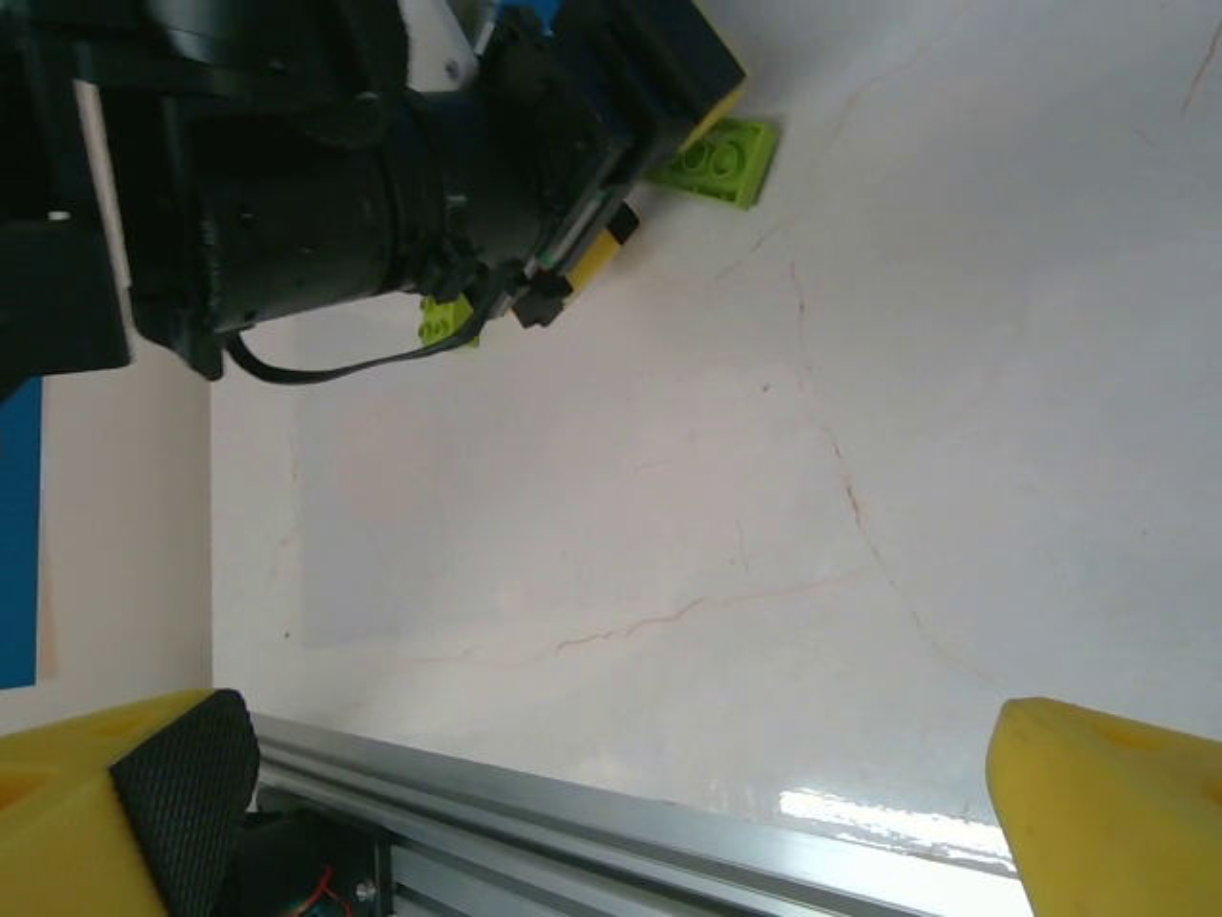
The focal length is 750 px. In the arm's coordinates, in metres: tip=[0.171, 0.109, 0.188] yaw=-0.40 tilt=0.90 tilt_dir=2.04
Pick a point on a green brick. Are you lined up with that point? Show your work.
Green brick: at (722, 167)
Going straight down, the gripper lands at: (1036, 601)
Gap right in the image ≈ -0.106 m
Gap up in the image ≈ 0.164 m
Image right, in the arm's axes = (cos(yaw), sin(yaw)) = (cos(-0.40), sin(-0.40)) = (0.921, -0.389)
Image up, in the arm's axes = (-sin(yaw), cos(yaw)) = (0.389, 0.921)
Move = gap right × image right + gap up × image up = -0.106 × (0.921, -0.389) + 0.164 × (0.389, 0.921) = (-0.034, 0.192) m
Goal = tip + move = (0.171, 0.109) + (-0.034, 0.192) = (0.137, 0.301) m
Length of the move = √((-0.034)² + 0.192²) = 0.195 m
Lined up (within 0.02 m)? 0.195 ≥ 0.02, so no
